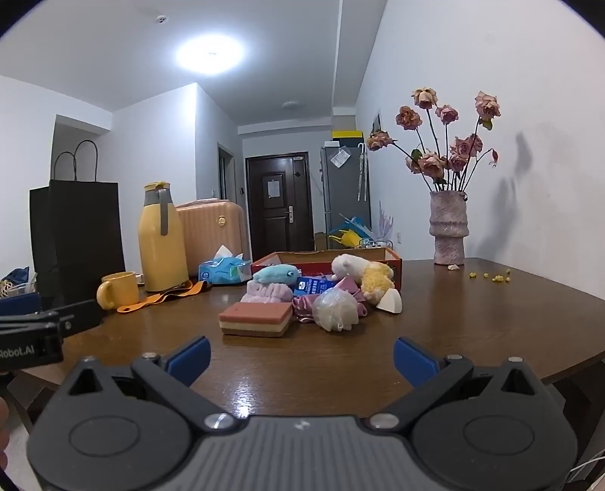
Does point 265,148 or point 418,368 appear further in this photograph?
point 265,148

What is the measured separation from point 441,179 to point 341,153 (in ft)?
8.856

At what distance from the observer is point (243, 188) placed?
15.963 ft

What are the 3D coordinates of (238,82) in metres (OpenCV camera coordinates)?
(-0.823, -2.375, 2.876)

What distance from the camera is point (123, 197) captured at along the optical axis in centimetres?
291.7

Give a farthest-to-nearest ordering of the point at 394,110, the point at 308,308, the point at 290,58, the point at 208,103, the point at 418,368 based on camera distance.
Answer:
the point at 208,103 > the point at 290,58 > the point at 394,110 > the point at 308,308 > the point at 418,368

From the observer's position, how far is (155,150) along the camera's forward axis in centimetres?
281.2

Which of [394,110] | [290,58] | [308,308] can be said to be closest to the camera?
[308,308]

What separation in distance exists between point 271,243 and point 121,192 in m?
2.887

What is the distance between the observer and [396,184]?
82.21 inches

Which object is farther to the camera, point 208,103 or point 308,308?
point 208,103

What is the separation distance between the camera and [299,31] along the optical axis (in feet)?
6.234

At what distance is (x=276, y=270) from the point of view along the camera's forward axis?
20.01 inches

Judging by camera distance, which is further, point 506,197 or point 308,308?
point 506,197

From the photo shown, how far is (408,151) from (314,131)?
357.0 cm

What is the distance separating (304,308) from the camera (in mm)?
441

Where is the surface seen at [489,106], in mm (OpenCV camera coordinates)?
(495, -441, 528)

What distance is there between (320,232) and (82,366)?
4958mm

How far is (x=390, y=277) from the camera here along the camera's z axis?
20.48 inches

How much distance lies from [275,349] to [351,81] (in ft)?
11.243

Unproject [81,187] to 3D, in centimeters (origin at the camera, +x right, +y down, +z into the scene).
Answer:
(-53.9, -20.6, 49.8)

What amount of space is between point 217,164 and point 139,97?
152.0 cm

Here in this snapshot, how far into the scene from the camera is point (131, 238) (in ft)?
9.852
